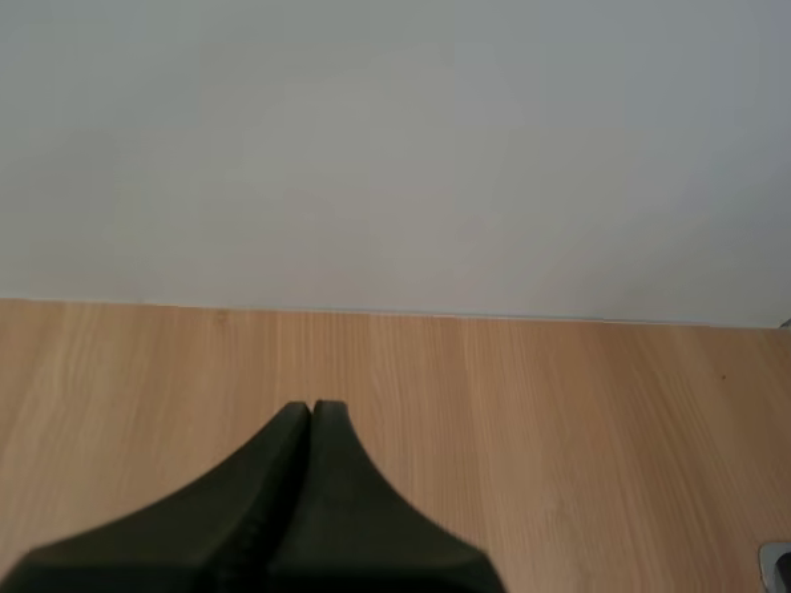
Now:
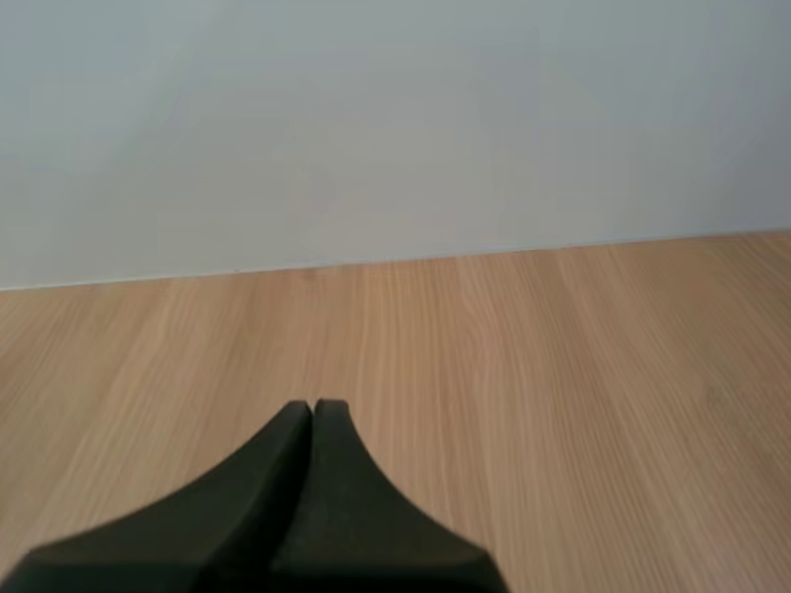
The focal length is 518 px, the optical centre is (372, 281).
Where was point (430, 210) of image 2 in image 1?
[350, 279]
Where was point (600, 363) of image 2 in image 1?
[480, 466]
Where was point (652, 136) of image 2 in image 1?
[571, 253]
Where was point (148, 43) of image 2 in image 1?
[31, 105]
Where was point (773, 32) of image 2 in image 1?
[696, 199]
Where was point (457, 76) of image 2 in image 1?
[398, 187]
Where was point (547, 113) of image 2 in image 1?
[480, 226]
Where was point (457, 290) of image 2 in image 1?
[367, 360]
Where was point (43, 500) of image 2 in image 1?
out of view
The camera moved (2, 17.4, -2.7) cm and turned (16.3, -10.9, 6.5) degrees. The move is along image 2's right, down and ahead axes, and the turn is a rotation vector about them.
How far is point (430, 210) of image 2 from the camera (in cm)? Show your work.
Same point in image 1: (350, 279)
Lens distortion: small
With the camera's turn undone = (350, 279) rotated by (-16.3, 10.9, -6.5) degrees = (459, 428)
Parallax in y = 428 - 210 = 218 px
Pixels from centre = 428 - 281 = 147 px
Depth = (focal length · move down - pixels from centre · move ahead) / parallax = (518 · 17.4 - 147 · (-2.7)) / 218 = (9013.2 - (-396.9)) / 218 = 9410.1 / 218 = 43.2 cm
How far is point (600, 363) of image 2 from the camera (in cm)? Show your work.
Same point in image 1: (480, 466)
Lens distortion: small
With the camera's turn undone = (480, 466) rotated by (-16.3, 10.9, -6.5) degrees = (653, 655)
Parallax in y = 655 - 363 = 292 px
Pixels from centre = 655 - 281 = 374 px
Depth = (focal length · move down - pixels from centre · move ahead) / parallax = (518 · 17.4 - 374 · (-2.7)) / 292 = (9013.2 - (-1009.8)) / 292 = 10023 / 292 = 34.3 cm
